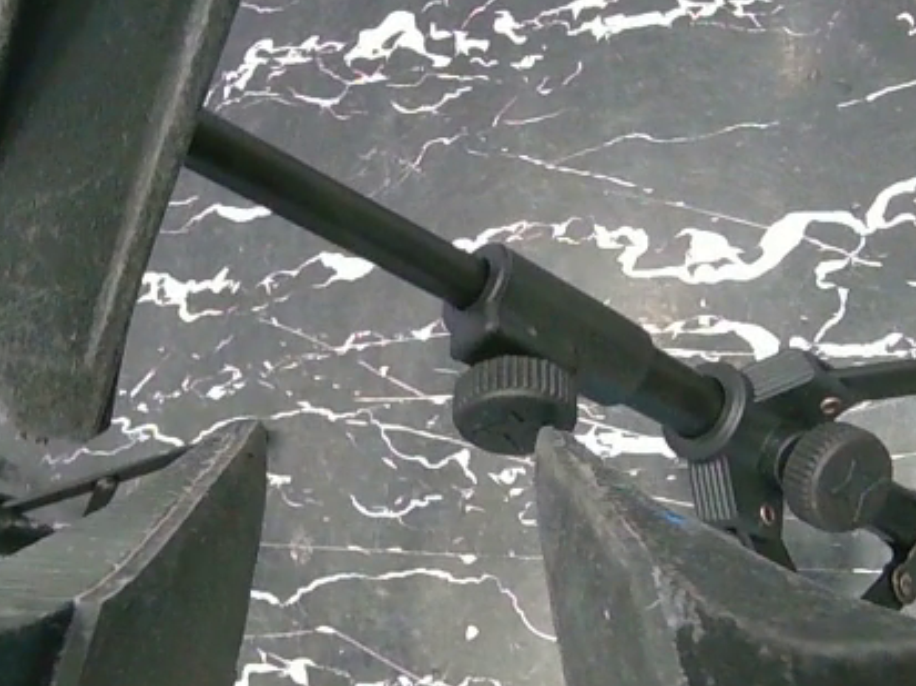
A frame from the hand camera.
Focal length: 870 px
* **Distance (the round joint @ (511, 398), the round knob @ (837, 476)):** 7.8 cm
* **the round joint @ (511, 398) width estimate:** 2.3 cm
